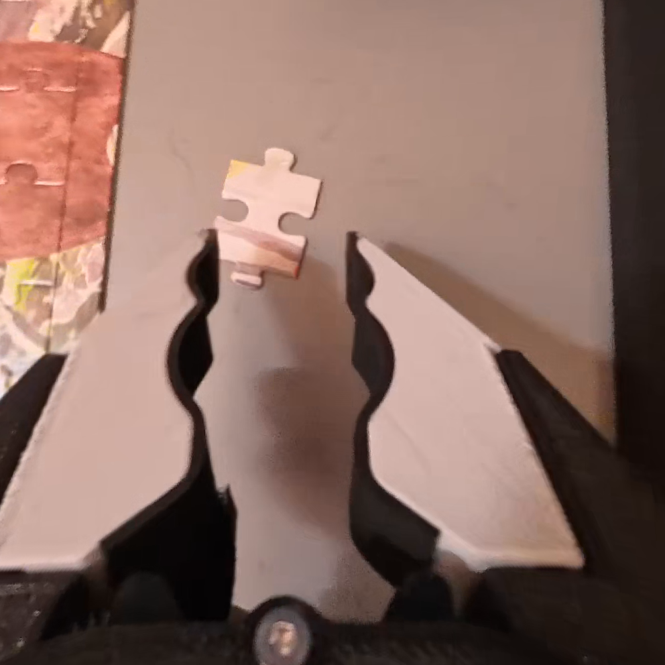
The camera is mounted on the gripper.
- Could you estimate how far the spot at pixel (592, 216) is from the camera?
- 17.7 cm or so.
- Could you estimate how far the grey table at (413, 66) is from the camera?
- 17.9 cm or so.
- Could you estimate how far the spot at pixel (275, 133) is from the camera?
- 17.6 cm or so.
